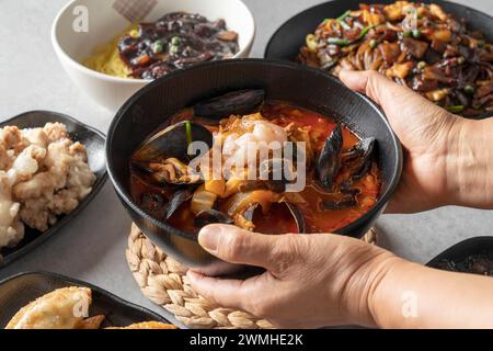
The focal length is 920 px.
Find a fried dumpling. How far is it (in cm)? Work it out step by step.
Location: (58, 312)
Edge pixels: (7, 325), (103, 316)
Size in the image = sqrt((103 - 7)^2 + (325 - 316)^2) = 96 px
Real size ≈ 6.9 cm
Distance = focal length * real size / size in the image = 920 * 6.9 / 96 = 66.1 cm
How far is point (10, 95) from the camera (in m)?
0.923
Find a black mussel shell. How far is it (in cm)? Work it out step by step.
Location: (173, 143)
Edge pixels: (132, 157), (208, 131)
Size in the image = sqrt((208 - 132)^2 + (157 - 131)^2) = 80 px
Real size ≈ 5.8 cm
Distance = focal length * real size / size in the image = 920 * 5.8 / 80 = 66.7 cm
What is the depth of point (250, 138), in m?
0.654
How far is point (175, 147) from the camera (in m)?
0.665
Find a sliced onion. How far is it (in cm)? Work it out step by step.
Location: (250, 201)
Edge pixels: (221, 208), (279, 194)
Size in the image = sqrt((279 - 221)^2 + (208 - 194)^2) = 60 px
Real size ≈ 4.2 cm
Distance = focal length * real size / size in the image = 920 * 4.2 / 60 = 64.4 cm
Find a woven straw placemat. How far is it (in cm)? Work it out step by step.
Location: (179, 290)
Edge pixels: (128, 265), (271, 325)
Size in the image = sqrt((271 - 128)^2 + (325 - 265)^2) = 155 px
Real size ≈ 12.0 cm
Distance = focal length * real size / size in the image = 920 * 12.0 / 155 = 71.2 cm
